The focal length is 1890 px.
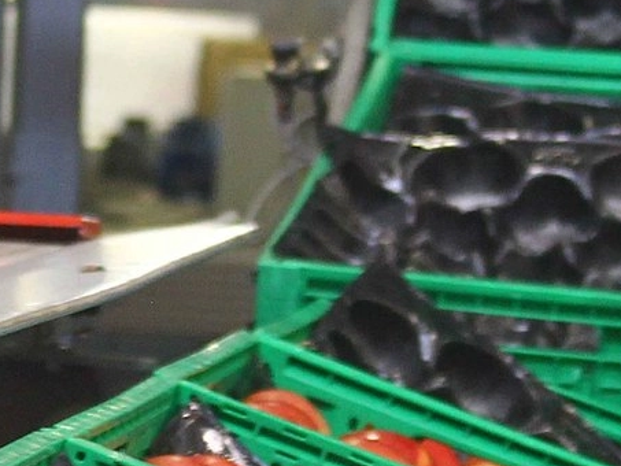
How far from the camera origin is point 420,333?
10.6ft

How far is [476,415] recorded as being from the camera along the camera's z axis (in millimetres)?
3055

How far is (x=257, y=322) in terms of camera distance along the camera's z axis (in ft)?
12.0

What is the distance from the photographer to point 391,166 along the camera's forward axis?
13.1 feet

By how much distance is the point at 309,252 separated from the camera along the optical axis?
3.75 meters

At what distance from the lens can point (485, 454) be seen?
112 inches

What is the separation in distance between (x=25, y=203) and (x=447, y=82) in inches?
52.7

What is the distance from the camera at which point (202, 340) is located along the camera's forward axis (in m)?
3.72

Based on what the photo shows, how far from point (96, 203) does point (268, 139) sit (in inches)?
89.5

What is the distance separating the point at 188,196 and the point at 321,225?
27.6 feet

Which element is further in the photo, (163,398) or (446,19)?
(446,19)

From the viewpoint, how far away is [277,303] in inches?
144

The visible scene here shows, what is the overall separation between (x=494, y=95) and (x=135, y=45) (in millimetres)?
8652

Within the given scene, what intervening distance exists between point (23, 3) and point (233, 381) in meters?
2.63

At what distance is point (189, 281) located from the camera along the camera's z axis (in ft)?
12.3

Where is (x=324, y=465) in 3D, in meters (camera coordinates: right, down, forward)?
(0.02, 0.32, 2.61)

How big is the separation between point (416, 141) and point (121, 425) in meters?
1.71

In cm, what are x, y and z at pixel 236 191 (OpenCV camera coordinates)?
(-40, -23, 1044)

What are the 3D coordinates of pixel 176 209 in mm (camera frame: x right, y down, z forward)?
(-825, -145, 11943)
